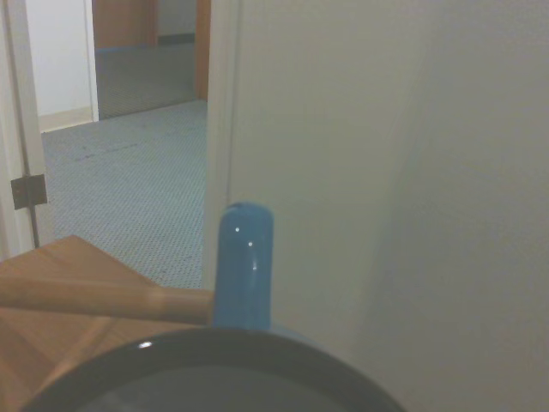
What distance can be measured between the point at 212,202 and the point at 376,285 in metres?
0.277

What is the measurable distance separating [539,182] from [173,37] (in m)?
3.969

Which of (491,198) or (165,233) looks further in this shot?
(165,233)

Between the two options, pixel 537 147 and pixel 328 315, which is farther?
pixel 328 315

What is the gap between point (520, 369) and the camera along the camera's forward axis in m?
0.573

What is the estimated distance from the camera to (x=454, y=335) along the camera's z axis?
61.1cm

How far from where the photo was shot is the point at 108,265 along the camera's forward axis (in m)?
0.535

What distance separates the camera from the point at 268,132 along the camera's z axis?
2.276ft

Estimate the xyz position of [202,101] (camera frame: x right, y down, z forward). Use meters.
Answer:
(-0.448, -0.685, 3.376)

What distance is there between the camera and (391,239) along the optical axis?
0.625m

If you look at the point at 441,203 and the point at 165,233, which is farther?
the point at 165,233

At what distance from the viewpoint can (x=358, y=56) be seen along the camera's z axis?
0.583 meters

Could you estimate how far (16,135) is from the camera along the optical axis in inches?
32.28

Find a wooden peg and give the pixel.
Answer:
[103, 300]

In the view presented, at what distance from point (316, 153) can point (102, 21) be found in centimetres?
345.2

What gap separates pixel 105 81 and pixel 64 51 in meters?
0.758

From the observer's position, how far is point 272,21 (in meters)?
0.640

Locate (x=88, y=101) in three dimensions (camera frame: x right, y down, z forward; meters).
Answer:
(-0.990, -0.577, 2.859)
